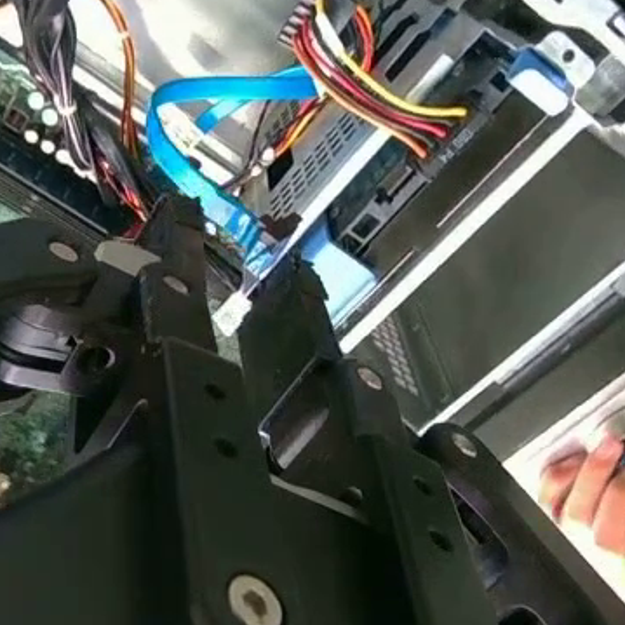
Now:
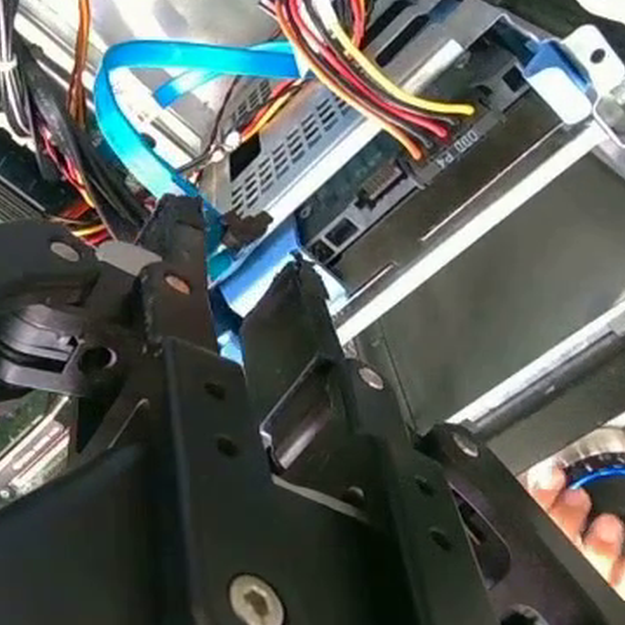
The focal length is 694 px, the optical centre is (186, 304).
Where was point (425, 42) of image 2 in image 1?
[424, 57]
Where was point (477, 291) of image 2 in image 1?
[504, 271]
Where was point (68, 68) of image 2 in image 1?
[119, 106]
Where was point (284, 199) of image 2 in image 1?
[314, 202]
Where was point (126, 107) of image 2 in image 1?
[172, 135]
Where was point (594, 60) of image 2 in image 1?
[566, 59]
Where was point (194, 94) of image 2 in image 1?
[231, 118]
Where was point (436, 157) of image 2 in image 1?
[438, 154]
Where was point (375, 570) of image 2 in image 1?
on the gripper
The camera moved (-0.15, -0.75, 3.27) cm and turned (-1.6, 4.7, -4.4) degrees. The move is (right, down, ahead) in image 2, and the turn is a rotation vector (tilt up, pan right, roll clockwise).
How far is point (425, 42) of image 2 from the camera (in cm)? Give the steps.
In image 1: (424, 57)
Lens distortion: small
Corrected for the turn = (424, 57) rotated by (1.6, -4.7, 4.4) degrees = (383, 58)
Parallax in x = 383 − 425 = -42 px
Pixels from centre = 383 − 186 = 197 px
Depth = (focal length × move right − pixels from centre × move ahead) ÷ parallax = (694 × (-0.15) − 197 × 3.27) ÷ (-42) = (-104.1 − 644.19) ÷ (-42) = -748.29 ÷ (-42) = 17.8 cm
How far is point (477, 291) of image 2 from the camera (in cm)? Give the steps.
In image 1: (504, 271)
Lens distortion: small
Corrected for the turn = (504, 271) rotated by (1.6, -4.7, 4.4) degrees = (440, 275)
Parallax in x = 440 − 477 = -37 px
Pixels from centre = 440 − 186 = 254 px
Depth = (focal length × move right − pixels from centre × move ahead) ÷ parallax = (694 × (-0.15) − 254 × 3.27) ÷ (-37) = (-104.1 − 830.58) ÷ (-37) = -934.68 ÷ (-37) = 25.3 cm
